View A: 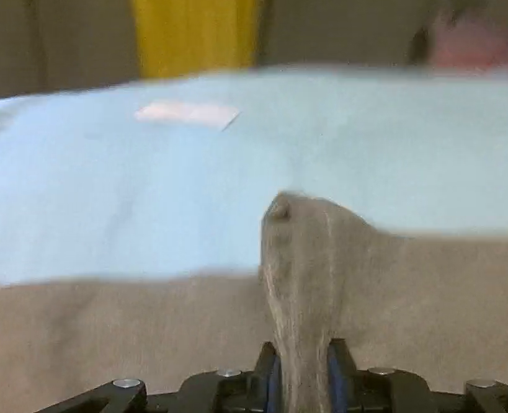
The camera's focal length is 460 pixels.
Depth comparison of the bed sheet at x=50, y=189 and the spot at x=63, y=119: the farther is the spot at x=63, y=119.
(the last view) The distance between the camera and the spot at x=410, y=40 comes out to 116.6 centimeters.
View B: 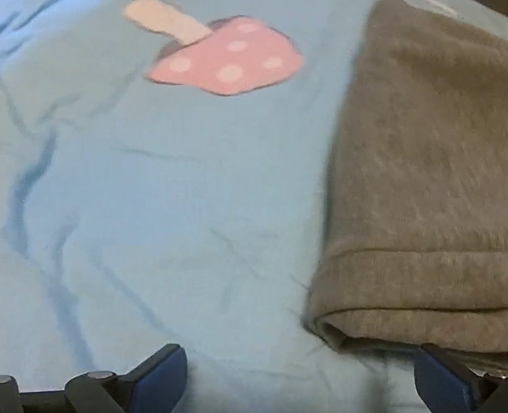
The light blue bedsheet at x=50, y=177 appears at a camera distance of 26.1 centimeters.
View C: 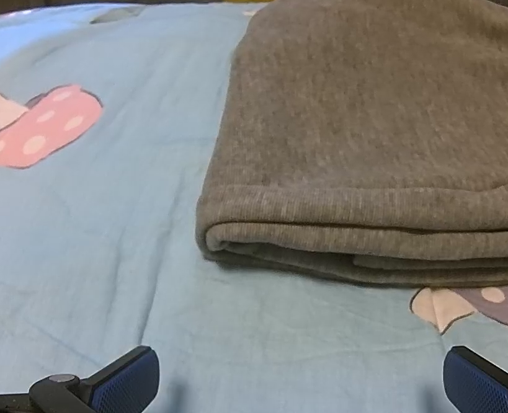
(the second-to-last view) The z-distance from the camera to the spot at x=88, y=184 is 26.3 centimeters.
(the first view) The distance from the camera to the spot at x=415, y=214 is 30.1 centimeters.
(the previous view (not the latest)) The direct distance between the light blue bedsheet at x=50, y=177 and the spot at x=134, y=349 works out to 12.2 centimeters.
